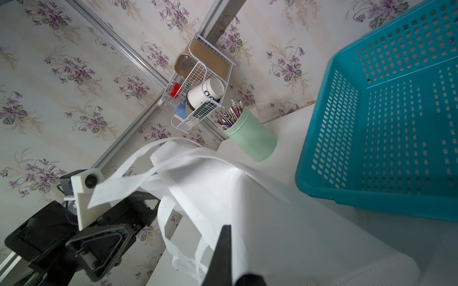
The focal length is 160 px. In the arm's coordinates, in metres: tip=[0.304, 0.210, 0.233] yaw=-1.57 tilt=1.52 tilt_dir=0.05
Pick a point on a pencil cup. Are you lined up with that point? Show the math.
Pencil cup: at (248, 133)
Spot straight below the gripper: below the image
Error right in the image ≈ -0.058 m
Error up in the image ≈ 0.366 m
Image right, in the arm's axes = (cos(yaw), sin(yaw)) = (cos(-1.57), sin(-1.57)) = (0.001, -1.000)
Image up, in the arm's axes = (-sin(yaw), cos(yaw)) = (1.000, 0.001)
Move = error right * image right + error up * image up = -0.058 * (0.001, -1.000) + 0.366 * (1.000, 0.001) = (0.366, 0.058) m
Target = tip + move = (0.304, 0.210) + (0.366, 0.058) = (0.670, 0.268) m
Length of the move = sqrt(0.366^2 + 0.058^2) = 0.371 m
Lined up (within 0.02 m)? 0.371 >= 0.02, so no
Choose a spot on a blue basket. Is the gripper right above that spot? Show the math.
Blue basket: at (379, 160)
Spot straight below the gripper: below the image
Error right in the image ≈ 0.126 m
Error up in the image ≈ 0.166 m
Image right, in the arm's axes = (cos(yaw), sin(yaw)) = (cos(-1.57), sin(-1.57)) = (0.001, -1.000)
Image up, in the arm's axes = (-sin(yaw), cos(yaw)) = (1.000, 0.001)
Move = error right * image right + error up * image up = 0.126 * (0.001, -1.000) + 0.166 * (1.000, 0.001) = (0.166, -0.126) m
Target = tip + move = (0.304, 0.210) + (0.166, -0.126) = (0.470, 0.084) m
Length of the move = sqrt(0.166^2 + (-0.126)^2) = 0.208 m
Lined up (within 0.02 m)? 0.208 >= 0.02, so no
